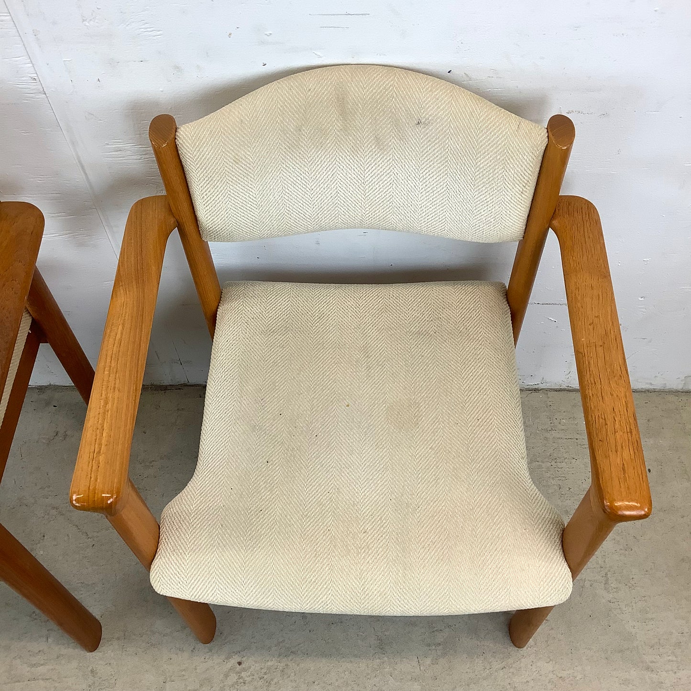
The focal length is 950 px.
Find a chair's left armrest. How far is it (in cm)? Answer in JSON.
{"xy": [599, 365], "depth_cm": 104.9}
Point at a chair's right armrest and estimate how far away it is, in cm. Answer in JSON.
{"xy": [122, 361], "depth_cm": 106.2}
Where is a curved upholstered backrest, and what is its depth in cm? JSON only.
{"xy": [361, 159], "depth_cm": 116.4}
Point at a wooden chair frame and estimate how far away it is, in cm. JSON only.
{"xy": [585, 318], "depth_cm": 108.7}
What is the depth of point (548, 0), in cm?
108.4
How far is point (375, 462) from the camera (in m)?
1.17
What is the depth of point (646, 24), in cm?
109.9
